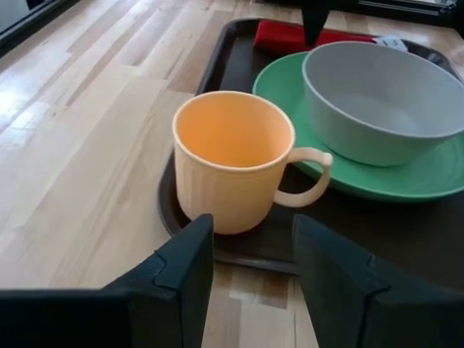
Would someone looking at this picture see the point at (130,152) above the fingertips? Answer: yes
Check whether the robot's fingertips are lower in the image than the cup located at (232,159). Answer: yes
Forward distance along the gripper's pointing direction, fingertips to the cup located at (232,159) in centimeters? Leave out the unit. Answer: 17.6
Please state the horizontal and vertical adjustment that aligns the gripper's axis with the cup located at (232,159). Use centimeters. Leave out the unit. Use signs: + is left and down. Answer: 0.8, 2.7
